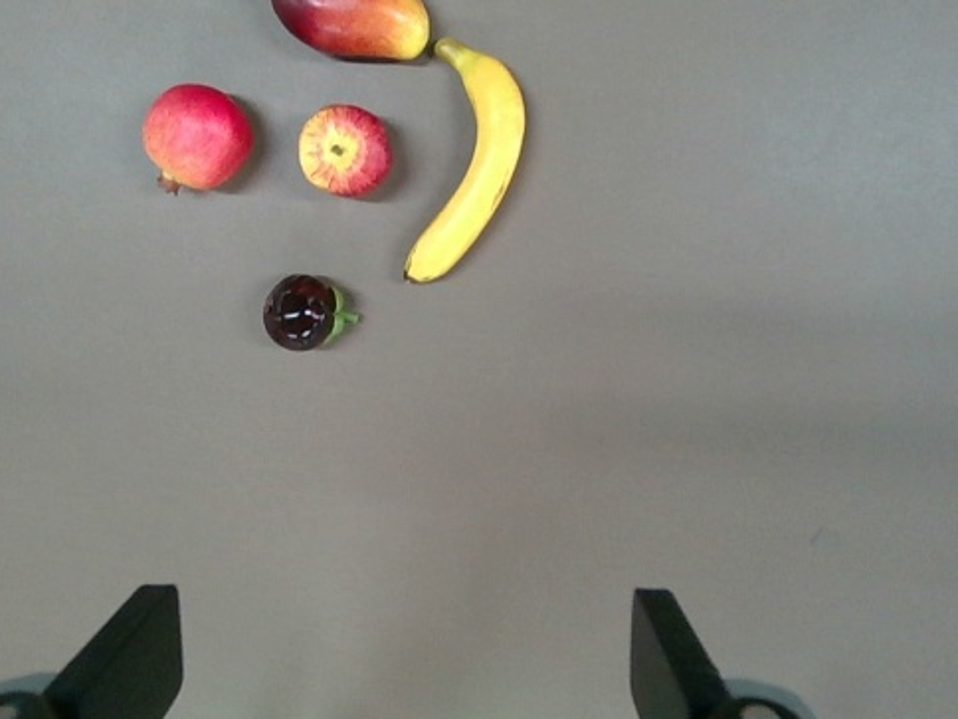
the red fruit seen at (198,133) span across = 78mm.
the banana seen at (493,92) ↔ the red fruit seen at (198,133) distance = 223mm.
